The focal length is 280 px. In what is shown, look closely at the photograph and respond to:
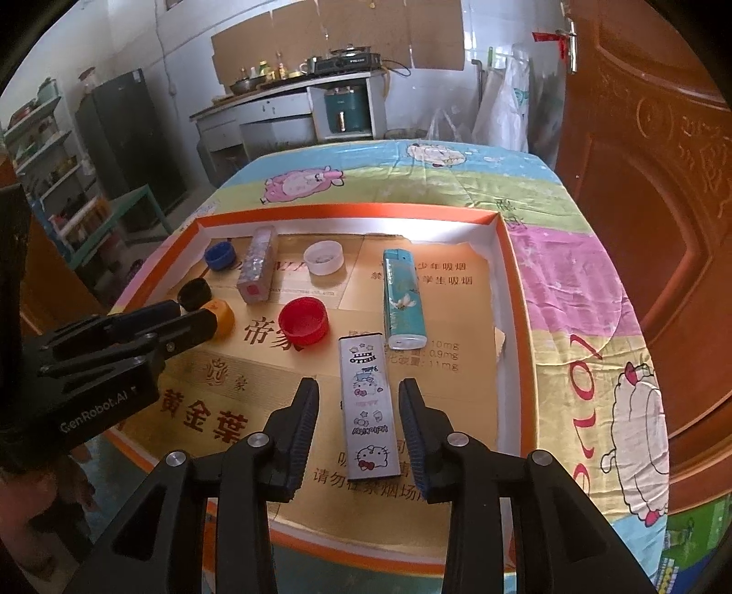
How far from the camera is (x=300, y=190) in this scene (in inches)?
12.89

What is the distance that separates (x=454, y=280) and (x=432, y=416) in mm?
123

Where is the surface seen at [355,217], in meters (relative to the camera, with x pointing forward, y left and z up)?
(0.226, 0.005, 0.079)

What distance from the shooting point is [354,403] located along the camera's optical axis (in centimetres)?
13.3

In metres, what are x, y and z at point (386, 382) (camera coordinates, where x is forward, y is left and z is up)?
(0.138, -0.013, -0.035)

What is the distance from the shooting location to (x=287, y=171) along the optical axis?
0.39 meters

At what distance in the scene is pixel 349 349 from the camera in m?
0.15

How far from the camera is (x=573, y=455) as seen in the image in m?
0.11

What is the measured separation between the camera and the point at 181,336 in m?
0.13

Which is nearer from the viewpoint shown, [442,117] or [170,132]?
[442,117]

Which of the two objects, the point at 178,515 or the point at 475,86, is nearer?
the point at 178,515

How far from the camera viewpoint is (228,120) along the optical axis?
1.30 meters

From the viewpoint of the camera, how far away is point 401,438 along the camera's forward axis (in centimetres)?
13.1

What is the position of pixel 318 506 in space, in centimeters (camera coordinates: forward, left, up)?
(11.4, 2.1, -9.5)

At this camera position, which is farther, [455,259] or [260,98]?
[260,98]

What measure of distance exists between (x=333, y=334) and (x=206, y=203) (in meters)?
0.35

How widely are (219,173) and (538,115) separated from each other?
204.5 centimetres

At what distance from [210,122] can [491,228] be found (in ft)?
6.36

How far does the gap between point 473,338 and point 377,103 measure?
5.256 ft

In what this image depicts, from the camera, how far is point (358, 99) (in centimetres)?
122.5

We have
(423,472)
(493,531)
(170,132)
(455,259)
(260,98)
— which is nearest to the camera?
(493,531)

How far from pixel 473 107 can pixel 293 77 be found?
1.11 metres

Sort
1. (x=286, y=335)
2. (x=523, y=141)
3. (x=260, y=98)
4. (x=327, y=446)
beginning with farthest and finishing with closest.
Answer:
(x=260, y=98), (x=523, y=141), (x=286, y=335), (x=327, y=446)
